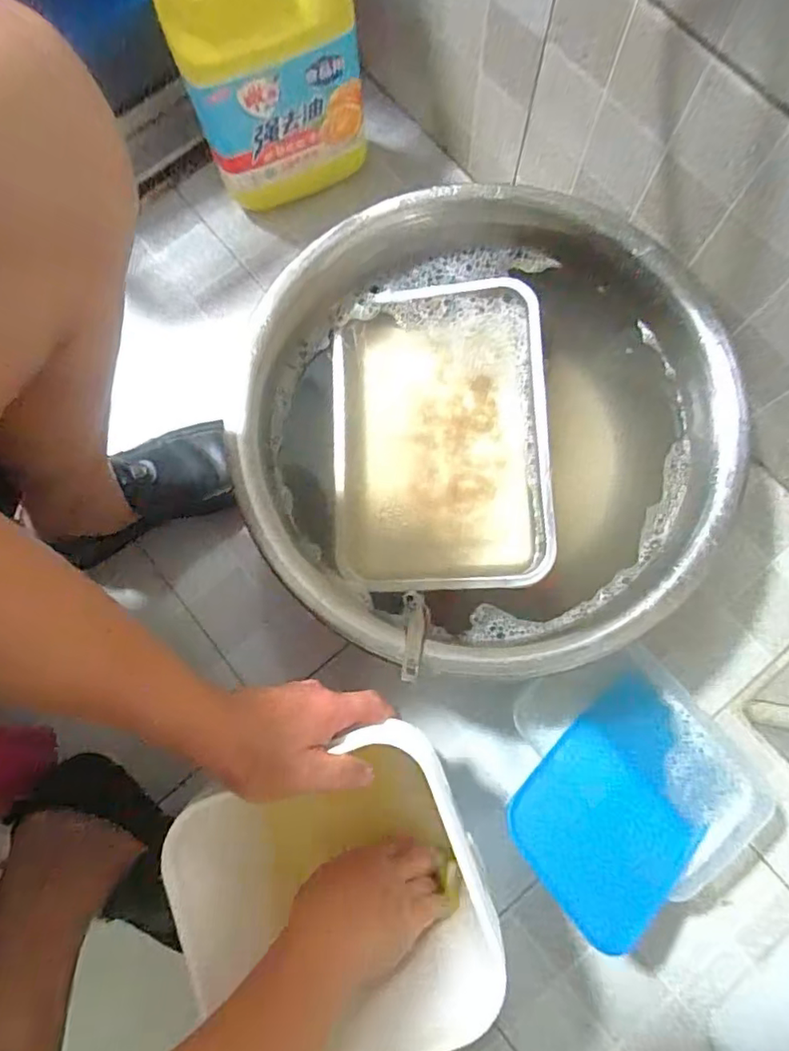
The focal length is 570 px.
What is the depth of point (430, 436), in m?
0.553
